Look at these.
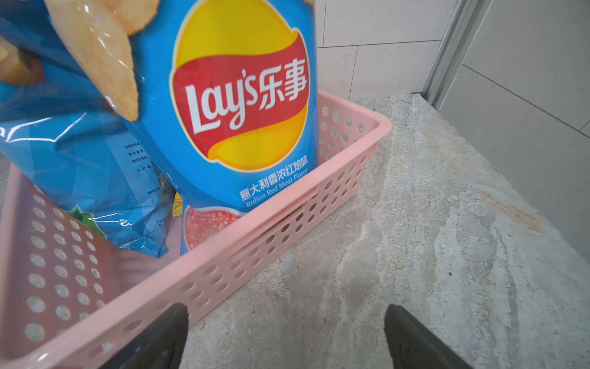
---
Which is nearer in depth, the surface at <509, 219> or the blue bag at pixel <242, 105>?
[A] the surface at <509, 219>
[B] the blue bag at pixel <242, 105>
[B]
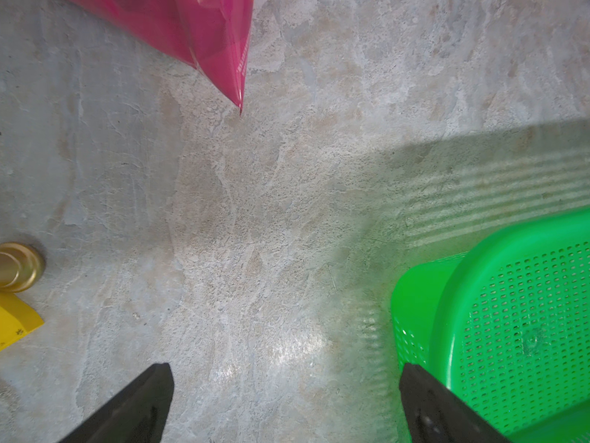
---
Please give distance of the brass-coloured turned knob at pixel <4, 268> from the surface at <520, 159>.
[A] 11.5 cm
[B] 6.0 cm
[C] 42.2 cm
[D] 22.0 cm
[C]
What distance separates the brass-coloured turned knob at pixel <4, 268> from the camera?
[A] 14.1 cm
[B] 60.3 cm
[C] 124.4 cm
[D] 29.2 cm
[A]
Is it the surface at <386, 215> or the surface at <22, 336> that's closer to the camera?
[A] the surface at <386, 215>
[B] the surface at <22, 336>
[B]
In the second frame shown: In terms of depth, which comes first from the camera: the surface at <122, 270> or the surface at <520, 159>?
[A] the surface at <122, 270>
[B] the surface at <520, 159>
[A]
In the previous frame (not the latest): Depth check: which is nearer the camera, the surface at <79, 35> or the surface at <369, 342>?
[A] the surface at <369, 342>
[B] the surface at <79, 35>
[B]
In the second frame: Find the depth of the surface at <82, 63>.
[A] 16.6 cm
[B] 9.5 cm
[A]
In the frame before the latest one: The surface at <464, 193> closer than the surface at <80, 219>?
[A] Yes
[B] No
[B]
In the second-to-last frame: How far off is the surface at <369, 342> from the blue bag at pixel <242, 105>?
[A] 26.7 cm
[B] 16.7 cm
[B]
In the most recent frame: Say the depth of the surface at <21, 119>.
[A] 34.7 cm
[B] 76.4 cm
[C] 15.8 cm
[C]
